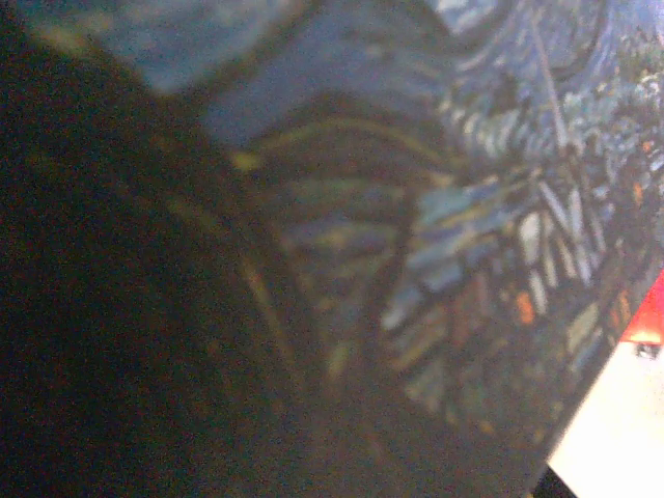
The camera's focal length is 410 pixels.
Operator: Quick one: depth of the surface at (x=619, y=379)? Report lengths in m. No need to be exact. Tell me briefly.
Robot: The surface at (x=619, y=379) has a depth from the camera of 0.25 m.
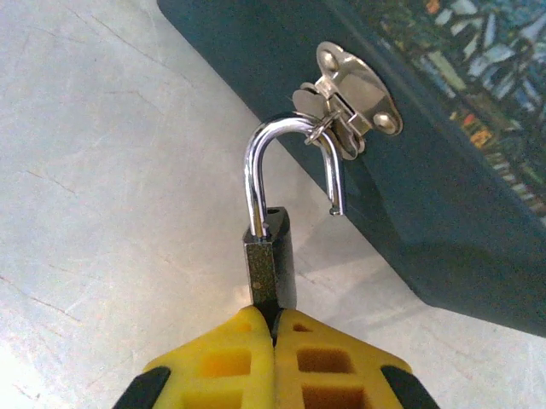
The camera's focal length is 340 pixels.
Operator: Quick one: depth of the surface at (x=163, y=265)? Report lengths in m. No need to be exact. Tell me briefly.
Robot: The surface at (x=163, y=265) has a depth from the camera of 0.12 m.
